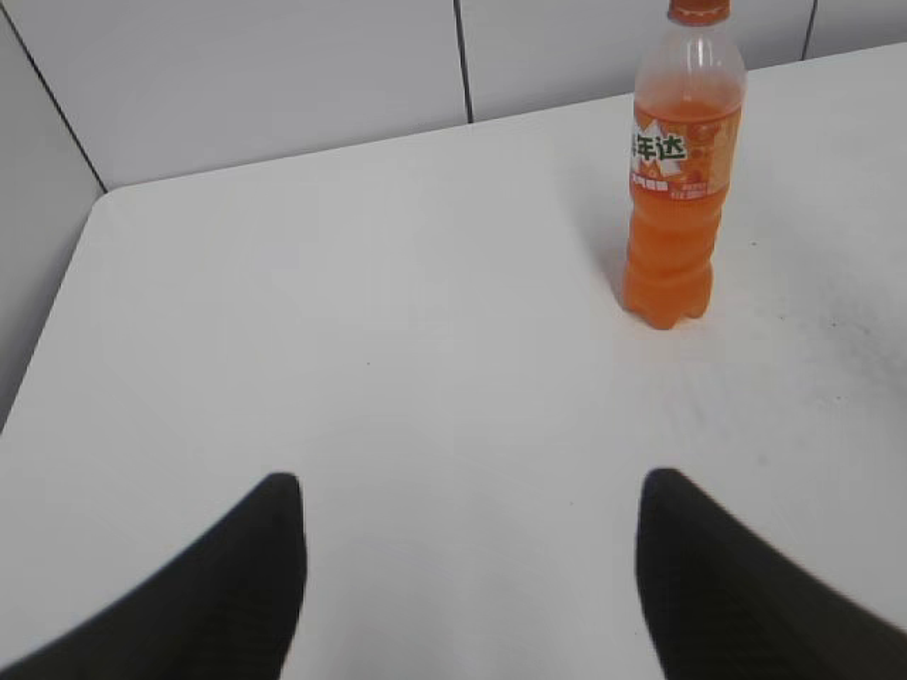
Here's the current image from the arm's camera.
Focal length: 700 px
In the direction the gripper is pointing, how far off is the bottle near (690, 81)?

Approximately 29.1 cm.

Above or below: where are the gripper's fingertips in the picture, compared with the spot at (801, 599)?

In the picture, the gripper's fingertips are above the spot at (801, 599).

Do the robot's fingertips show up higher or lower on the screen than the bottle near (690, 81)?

In the image, the robot's fingertips appear lower than the bottle near (690, 81).

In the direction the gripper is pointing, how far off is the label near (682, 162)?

Approximately 30.1 cm.

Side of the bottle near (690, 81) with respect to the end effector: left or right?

My answer: right.

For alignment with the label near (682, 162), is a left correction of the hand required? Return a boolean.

False

